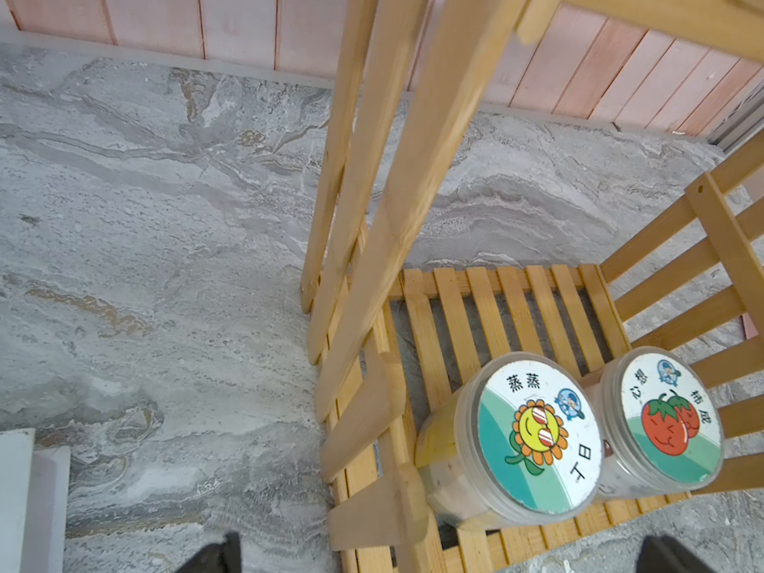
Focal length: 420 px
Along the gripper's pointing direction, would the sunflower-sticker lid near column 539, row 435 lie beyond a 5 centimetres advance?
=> Yes
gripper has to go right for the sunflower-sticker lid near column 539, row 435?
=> Yes
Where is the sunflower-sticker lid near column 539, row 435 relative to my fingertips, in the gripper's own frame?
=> 5.2 centimetres right, 6.4 centimetres down, 10.7 centimetres forward
